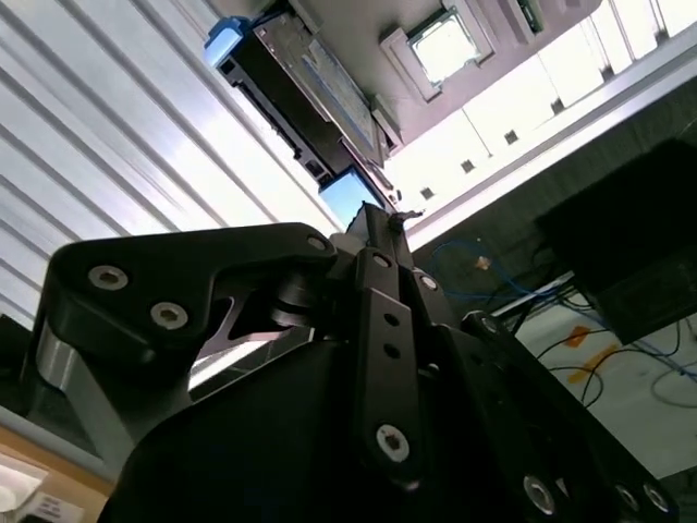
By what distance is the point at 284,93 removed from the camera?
17.7 cm

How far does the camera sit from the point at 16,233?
1.273 feet

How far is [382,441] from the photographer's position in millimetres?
64

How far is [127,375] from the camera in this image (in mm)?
71

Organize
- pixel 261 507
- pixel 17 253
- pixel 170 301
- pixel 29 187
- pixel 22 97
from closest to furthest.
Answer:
pixel 261 507 → pixel 170 301 → pixel 22 97 → pixel 29 187 → pixel 17 253

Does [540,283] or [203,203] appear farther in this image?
[540,283]

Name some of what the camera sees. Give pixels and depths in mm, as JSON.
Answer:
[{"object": "disk", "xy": [294, 82], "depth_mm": 175}, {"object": "processor", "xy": [444, 44], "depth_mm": 288}]

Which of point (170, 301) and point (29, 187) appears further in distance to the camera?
point (29, 187)

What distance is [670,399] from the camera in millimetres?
1521

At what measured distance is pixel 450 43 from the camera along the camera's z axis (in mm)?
288

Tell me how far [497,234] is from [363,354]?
1321 millimetres

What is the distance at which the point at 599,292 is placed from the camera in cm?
97.9

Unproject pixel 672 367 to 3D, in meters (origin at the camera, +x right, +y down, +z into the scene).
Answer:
(1.096, 0.366, 1.437)

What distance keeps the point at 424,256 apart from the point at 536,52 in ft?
3.528

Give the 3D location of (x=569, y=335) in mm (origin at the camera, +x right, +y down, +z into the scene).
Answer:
(708, 242, 1367)

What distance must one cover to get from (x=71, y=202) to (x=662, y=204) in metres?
1.195

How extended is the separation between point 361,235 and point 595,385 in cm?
165.1

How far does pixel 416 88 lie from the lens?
30.8cm
